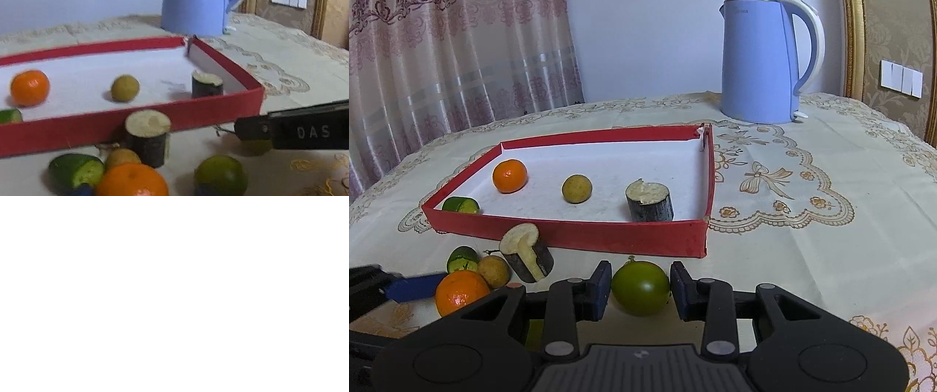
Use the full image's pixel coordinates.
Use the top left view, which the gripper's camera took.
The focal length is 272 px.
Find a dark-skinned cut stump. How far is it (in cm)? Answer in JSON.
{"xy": [147, 137], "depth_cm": 19.1}
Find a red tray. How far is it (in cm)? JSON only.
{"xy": [94, 129], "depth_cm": 21.7}
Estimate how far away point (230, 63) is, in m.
0.321
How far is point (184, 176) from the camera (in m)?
0.201
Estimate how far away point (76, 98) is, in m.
0.297
